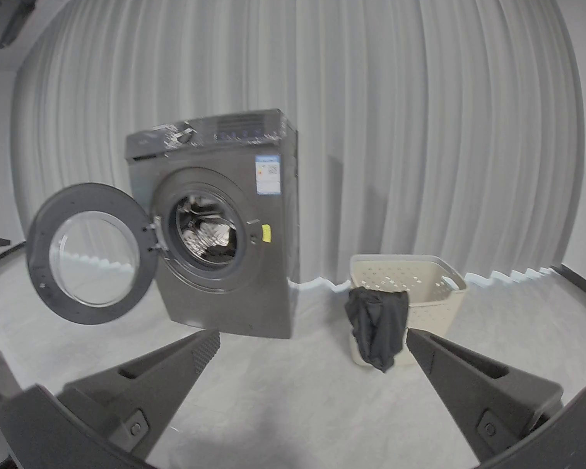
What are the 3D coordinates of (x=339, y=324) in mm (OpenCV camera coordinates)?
(209, 420, 873)

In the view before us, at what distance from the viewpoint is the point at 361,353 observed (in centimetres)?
54.8

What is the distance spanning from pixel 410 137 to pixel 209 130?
2.917 feet

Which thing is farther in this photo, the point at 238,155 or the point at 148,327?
the point at 148,327

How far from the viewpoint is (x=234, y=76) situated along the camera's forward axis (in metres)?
0.87

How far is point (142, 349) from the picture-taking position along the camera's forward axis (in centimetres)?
69.9

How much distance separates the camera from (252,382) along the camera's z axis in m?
0.61

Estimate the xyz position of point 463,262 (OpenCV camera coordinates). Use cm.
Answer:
(102.6, 17.5, 96.2)

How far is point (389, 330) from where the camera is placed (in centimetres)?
49.0

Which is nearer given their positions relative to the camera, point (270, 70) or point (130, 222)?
point (130, 222)

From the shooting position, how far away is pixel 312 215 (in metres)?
1.04

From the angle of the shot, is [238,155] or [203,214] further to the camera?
[203,214]

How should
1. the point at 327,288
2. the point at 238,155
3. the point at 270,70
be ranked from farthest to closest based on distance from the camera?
the point at 327,288, the point at 270,70, the point at 238,155

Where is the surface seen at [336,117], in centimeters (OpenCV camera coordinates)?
(19.9, -55.4, 84.5)

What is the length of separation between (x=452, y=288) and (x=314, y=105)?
0.98m

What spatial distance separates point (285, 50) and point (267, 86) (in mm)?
224

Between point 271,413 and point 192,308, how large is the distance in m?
0.53

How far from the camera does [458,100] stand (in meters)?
0.68

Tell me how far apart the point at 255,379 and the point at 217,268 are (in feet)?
1.42

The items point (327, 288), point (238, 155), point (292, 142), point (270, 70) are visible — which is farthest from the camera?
point (327, 288)

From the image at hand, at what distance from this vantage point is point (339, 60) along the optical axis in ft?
2.38

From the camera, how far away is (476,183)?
807mm

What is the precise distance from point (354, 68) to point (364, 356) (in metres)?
1.17
